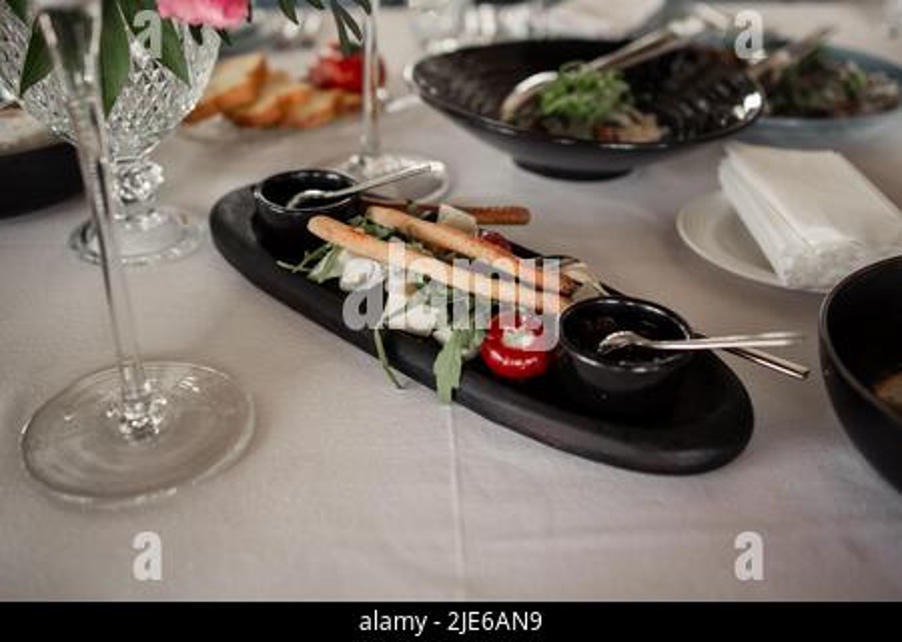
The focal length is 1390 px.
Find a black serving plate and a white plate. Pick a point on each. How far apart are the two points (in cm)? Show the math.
Black serving plate: pixel (508, 402), depth ≈ 81.7 cm
White plate: pixel (724, 239), depth ≈ 102.5 cm
Offset across the image ≈ 19.9 cm
Depth offset = 102.5 − 81.7 = 20.8 cm
Distance = √(offset across the image² + depth offset²) = √(19.9² + 20.8²) = 28.8 cm
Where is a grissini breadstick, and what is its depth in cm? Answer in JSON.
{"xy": [433, 267], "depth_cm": 85.7}
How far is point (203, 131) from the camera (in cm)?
120.4
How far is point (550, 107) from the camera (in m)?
1.14
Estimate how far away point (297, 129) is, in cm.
123.7
